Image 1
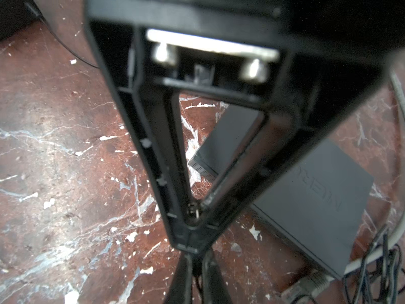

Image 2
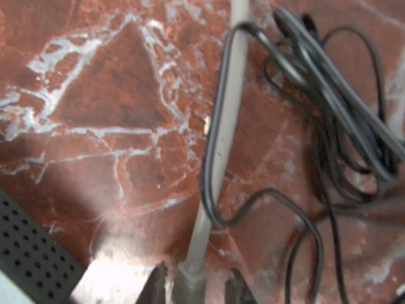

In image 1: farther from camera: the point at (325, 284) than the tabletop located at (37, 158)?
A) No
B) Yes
B
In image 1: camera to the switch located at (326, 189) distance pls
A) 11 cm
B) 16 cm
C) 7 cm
B
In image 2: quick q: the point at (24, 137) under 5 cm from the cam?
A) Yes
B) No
B
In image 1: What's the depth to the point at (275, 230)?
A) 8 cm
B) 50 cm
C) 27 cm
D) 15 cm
D
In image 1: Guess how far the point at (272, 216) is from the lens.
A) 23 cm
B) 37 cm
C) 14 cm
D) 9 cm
C
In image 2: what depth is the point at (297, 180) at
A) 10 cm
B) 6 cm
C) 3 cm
A
